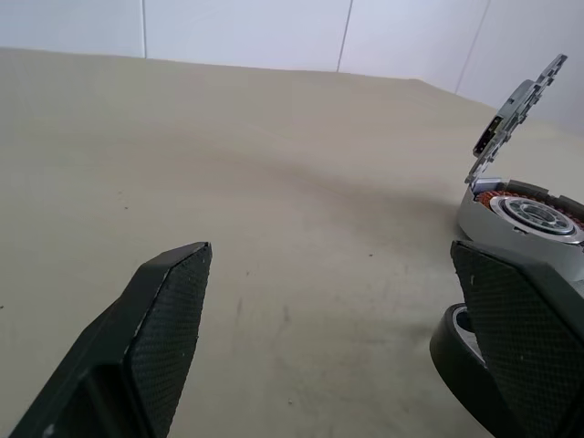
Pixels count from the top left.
- In this image, which is closer: point 321,389 or point 367,322?
= point 321,389
- How far into the scene is point 265,265, counting from the camera? [millimetres] Leave out the unit.
= 197
- Point 342,407 vs point 11,48: is the first one farther from the camera? (Y/N)
= N
- I want to know how far point 305,400 is from point 255,350. [millimetres] Leave out the unit.
= 28
- What is the depth value of point 305,400? [millimetres] Leave out the unit.
= 133
